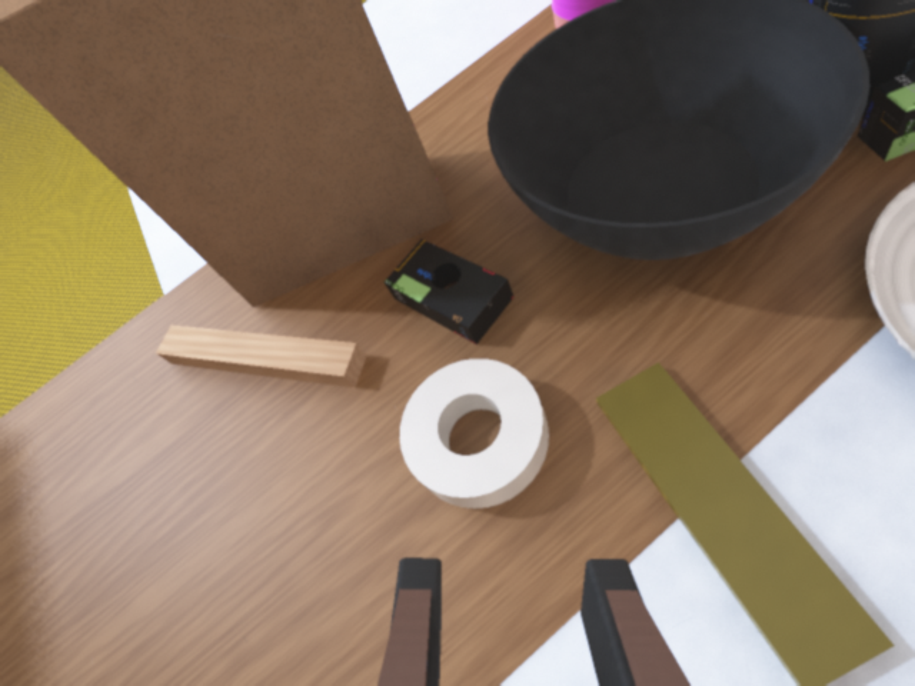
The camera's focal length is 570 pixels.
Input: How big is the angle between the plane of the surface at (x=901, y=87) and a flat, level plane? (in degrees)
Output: 0 degrees
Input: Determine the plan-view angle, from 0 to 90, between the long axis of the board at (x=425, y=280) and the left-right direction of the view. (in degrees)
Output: 39 degrees
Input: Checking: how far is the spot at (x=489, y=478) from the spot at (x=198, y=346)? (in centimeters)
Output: 21.3 cm
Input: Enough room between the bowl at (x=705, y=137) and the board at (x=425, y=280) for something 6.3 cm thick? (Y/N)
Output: N
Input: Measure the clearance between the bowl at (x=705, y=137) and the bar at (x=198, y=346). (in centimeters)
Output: 12.0 cm
